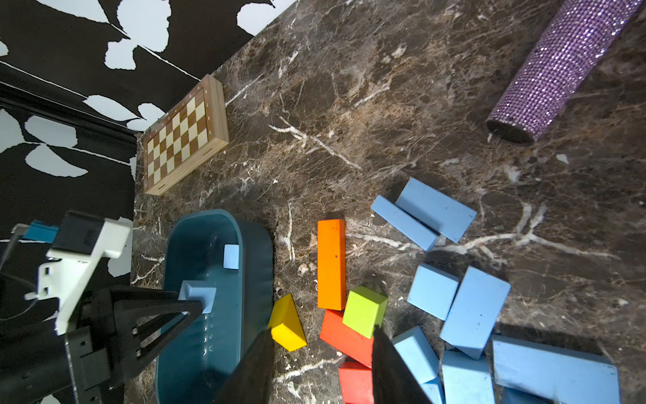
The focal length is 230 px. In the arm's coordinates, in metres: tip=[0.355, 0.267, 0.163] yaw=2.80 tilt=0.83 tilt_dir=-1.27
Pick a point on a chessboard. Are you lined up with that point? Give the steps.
Chessboard: at (185, 136)
Going straight down, the gripper lands at: (406, 288)
Error right in the picture ≈ -0.362 m
Error up in the picture ≈ 0.222 m
Picture right, in the arm's axes = (cos(yaw), sin(yaw)) = (cos(2.80), sin(2.80)) = (-0.942, 0.335)
Picture up, in the arm's axes = (-sin(yaw), cos(yaw)) = (-0.335, -0.942)
Move = error right × picture right + error up × picture up = -0.362 × (-0.942, 0.335) + 0.222 × (-0.335, -0.942) = (0.267, -0.330) m
Target = tip + move = (0.355, 0.267) + (0.267, -0.330) = (0.622, -0.063) m
Length of the move = √(0.267² + (-0.330)²) = 0.424 m
Lined up (within 0.02 m)? 0.424 ≥ 0.02, so no
